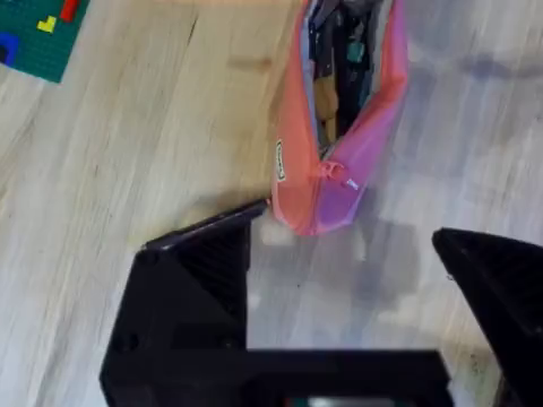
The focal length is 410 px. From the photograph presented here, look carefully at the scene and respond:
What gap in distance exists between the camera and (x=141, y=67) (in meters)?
0.43

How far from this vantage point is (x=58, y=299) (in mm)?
410

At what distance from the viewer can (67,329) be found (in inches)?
16.05

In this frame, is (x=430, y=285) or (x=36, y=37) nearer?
(x=430, y=285)

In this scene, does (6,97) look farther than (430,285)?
Yes

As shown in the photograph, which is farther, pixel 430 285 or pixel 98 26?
pixel 98 26

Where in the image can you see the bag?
(344,126)

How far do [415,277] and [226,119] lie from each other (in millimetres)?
242

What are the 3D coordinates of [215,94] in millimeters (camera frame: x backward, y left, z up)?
(-422, 58, 112)

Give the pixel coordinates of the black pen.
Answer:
[221, 221]

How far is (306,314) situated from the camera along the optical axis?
0.40 metres

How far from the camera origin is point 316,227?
14.60 inches

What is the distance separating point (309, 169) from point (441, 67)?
201mm

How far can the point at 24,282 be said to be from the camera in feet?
1.35

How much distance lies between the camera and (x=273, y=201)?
40.5 centimetres

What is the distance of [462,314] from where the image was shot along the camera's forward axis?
39.7 cm

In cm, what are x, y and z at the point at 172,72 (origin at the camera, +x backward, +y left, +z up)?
(-42.4, 10.3, 13.6)

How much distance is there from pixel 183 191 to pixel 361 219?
0.18 meters

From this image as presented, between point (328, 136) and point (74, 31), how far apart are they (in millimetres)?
292
